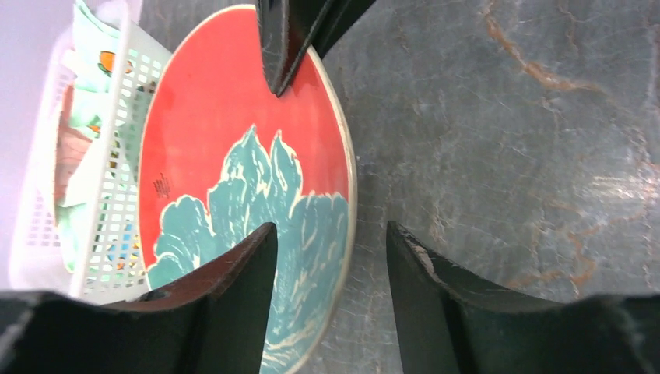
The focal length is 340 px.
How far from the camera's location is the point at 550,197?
184mm

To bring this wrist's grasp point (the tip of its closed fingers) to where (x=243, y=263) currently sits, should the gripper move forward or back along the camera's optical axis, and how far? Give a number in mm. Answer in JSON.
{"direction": "back", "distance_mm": 52}

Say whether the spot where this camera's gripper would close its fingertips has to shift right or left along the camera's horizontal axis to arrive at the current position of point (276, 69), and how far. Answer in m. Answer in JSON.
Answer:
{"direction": "left", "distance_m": 0.025}

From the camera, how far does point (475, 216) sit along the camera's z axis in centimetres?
20.6

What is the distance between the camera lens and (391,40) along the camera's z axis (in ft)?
0.85

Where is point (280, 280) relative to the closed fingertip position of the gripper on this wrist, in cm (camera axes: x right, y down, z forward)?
(-2.6, 2.9, 2.4)

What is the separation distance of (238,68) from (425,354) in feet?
0.57

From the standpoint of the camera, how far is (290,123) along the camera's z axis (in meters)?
0.17

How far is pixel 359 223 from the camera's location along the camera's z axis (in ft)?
0.84

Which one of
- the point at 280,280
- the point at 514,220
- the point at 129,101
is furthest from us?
the point at 129,101

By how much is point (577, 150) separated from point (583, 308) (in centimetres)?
17.8

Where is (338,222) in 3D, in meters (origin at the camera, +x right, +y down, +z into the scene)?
(0.001, 0.014, 0.137)

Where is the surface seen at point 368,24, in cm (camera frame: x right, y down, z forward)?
(2.7, -13.4, 27.5)

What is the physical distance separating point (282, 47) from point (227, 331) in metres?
0.12

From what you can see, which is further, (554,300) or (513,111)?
(513,111)

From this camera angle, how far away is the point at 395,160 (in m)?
0.24

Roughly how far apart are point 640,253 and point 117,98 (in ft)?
1.33

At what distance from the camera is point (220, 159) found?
0.22 metres

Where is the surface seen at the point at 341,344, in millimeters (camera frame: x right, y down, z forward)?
(4, 117, 251)

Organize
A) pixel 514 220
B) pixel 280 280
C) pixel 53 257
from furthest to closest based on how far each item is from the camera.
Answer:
pixel 53 257, pixel 514 220, pixel 280 280

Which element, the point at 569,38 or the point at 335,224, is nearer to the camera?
the point at 335,224

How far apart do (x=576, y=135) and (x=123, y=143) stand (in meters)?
0.38

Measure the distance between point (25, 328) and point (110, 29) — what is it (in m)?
0.45

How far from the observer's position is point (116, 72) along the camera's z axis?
318mm

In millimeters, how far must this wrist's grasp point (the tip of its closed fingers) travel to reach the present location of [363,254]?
108

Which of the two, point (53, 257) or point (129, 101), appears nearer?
point (129, 101)

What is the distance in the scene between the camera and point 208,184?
0.745 ft
